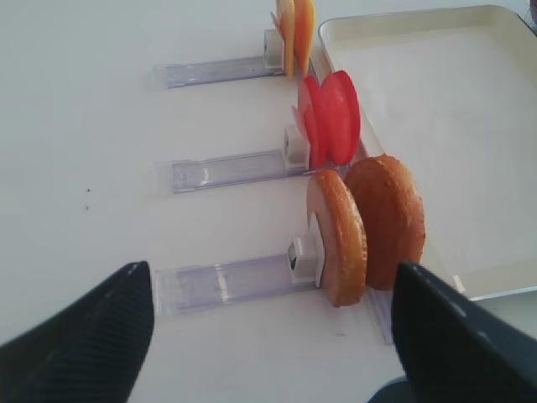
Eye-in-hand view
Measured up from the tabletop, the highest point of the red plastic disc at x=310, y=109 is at 78 mm.
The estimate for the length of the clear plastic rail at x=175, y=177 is 127 mm.
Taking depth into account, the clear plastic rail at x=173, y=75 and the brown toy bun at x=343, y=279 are 334 mm apart.
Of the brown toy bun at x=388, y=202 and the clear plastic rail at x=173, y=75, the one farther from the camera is the clear plastic rail.
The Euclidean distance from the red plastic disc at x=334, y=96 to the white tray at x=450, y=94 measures 190 mm.
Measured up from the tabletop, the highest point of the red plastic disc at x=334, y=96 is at 82 mm.
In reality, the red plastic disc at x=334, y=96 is 21 mm wide.
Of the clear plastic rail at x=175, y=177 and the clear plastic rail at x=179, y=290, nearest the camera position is the clear plastic rail at x=179, y=290.
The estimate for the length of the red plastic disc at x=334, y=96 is 79 mm.
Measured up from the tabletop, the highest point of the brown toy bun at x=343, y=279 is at 101 mm.
